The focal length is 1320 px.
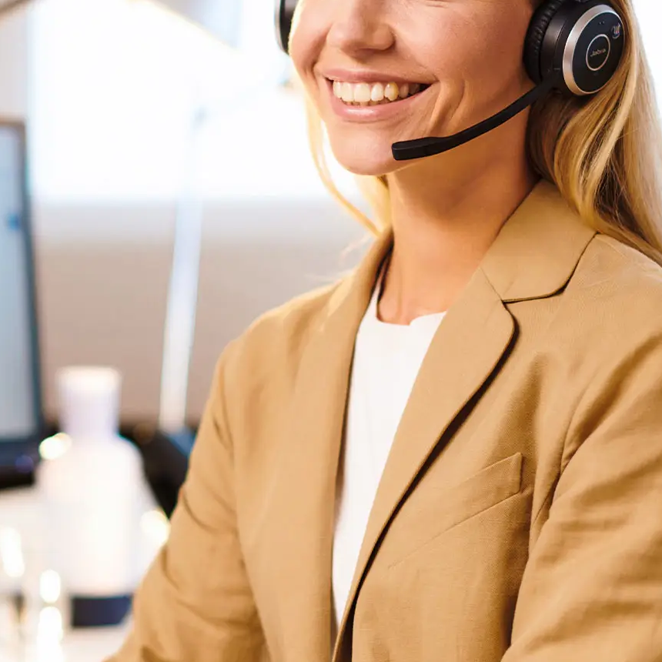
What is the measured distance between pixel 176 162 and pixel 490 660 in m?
1.68

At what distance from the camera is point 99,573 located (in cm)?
144

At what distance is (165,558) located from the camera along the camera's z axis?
1.09m

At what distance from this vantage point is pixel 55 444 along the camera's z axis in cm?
162

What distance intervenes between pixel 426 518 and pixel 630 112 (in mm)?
324

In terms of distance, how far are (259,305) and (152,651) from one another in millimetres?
1241

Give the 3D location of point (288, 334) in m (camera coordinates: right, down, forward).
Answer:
(-0.04, 0.00, 1.09)

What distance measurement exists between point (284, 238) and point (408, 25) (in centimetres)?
137

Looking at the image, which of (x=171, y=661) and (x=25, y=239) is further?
(x=25, y=239)

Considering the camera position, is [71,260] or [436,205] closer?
[436,205]

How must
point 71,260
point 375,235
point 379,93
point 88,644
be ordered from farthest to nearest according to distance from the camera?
1. point 71,260
2. point 88,644
3. point 375,235
4. point 379,93

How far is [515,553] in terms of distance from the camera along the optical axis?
0.87m

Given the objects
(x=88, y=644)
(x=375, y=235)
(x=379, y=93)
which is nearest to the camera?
(x=379, y=93)

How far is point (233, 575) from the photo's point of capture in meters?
1.06

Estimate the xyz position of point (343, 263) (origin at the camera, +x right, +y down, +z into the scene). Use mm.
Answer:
(22, -118, 2308)

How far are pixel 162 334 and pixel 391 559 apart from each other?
1400 mm

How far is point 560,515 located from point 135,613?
0.42m

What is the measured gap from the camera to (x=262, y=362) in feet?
3.56

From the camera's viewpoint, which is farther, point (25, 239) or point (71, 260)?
point (71, 260)

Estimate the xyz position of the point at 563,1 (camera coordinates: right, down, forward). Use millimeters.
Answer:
(157, -223, 894)

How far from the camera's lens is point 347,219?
2257 millimetres

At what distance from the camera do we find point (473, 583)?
863mm

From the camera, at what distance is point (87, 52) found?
2.43 meters
